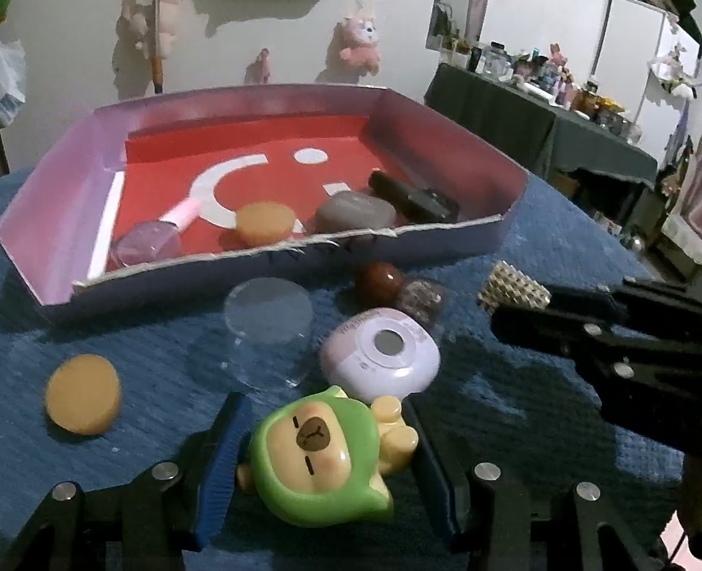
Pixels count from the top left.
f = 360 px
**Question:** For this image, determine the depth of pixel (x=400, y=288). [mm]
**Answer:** 182 mm.

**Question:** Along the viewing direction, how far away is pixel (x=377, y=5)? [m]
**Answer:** 1.096 m.

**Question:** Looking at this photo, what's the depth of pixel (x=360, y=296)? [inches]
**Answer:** 7.6 in.

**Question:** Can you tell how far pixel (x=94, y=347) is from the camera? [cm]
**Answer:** 14.5 cm.

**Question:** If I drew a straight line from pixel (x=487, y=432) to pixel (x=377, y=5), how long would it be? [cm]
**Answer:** 151.3 cm.

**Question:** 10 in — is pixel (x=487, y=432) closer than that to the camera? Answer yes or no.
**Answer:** Yes.

